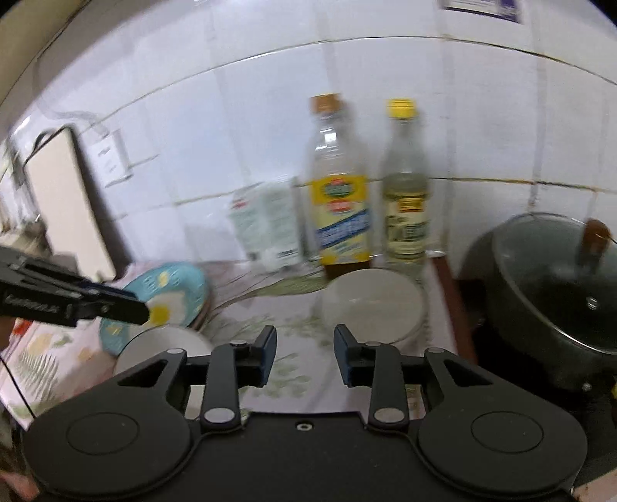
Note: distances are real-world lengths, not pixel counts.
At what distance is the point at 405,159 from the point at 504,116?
177 mm

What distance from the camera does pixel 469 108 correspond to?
0.963ft

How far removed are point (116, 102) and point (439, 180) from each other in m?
0.545

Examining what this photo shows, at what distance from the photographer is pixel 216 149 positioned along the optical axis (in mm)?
401

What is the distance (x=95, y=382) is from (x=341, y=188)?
47.0cm

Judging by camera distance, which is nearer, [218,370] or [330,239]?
[218,370]

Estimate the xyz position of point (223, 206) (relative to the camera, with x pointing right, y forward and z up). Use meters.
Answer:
(-0.135, 0.466, 0.103)

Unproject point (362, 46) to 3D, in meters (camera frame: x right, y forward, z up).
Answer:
(0.075, 0.276, 0.278)

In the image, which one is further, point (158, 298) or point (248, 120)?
point (158, 298)

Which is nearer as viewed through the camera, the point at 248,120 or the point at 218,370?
the point at 218,370

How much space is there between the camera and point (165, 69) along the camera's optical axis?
320mm

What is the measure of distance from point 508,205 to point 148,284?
0.622 metres

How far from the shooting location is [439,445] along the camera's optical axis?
0.144 feet

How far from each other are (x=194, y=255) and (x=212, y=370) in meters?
0.512

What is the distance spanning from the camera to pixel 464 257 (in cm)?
43.5

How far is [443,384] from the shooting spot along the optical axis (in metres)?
0.066

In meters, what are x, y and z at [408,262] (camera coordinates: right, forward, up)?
(0.151, 0.390, 0.007)

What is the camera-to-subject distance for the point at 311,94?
1.080 ft

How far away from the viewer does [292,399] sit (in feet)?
0.962

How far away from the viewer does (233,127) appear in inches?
14.74

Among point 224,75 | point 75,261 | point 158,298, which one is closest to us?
point 224,75

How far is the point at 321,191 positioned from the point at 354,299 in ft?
0.463

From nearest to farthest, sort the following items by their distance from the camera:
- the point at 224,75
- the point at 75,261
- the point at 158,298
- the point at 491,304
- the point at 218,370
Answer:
the point at 218,370 → the point at 491,304 → the point at 224,75 → the point at 158,298 → the point at 75,261
